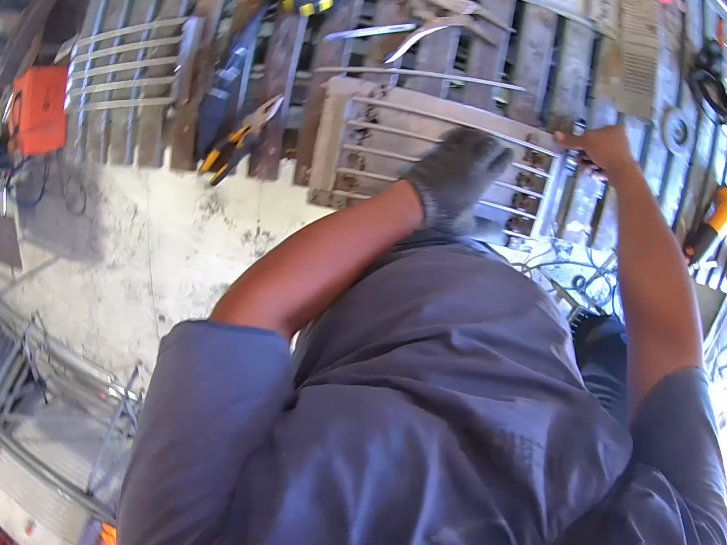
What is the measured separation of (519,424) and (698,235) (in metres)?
0.74

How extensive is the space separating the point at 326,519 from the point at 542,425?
0.17m

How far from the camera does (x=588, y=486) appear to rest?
0.540 feet

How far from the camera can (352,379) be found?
0.29 metres

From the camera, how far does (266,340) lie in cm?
27.4

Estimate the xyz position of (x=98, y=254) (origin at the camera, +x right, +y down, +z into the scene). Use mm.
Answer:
(-1518, -94, 1557)

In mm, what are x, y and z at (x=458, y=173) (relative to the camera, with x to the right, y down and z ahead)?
(124, -131, 436)

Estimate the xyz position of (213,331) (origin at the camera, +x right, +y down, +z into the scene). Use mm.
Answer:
(-124, 48, 264)

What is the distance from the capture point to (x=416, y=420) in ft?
0.72

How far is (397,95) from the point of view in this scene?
0.46 m

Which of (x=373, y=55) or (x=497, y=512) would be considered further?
(x=373, y=55)

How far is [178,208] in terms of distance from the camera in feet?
4.77

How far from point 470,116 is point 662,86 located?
413 millimetres

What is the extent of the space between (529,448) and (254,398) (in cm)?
18.9

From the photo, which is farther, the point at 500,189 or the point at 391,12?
the point at 500,189

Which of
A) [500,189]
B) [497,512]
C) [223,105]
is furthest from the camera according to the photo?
[500,189]

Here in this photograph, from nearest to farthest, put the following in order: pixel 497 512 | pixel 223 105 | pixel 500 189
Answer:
pixel 497 512
pixel 223 105
pixel 500 189

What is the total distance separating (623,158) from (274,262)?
475 mm

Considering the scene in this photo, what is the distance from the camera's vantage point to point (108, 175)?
4.443ft

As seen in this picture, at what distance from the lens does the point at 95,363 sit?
1.92m

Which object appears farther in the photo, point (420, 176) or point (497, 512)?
point (420, 176)

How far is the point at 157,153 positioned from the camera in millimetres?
505

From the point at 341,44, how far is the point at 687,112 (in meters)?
0.68
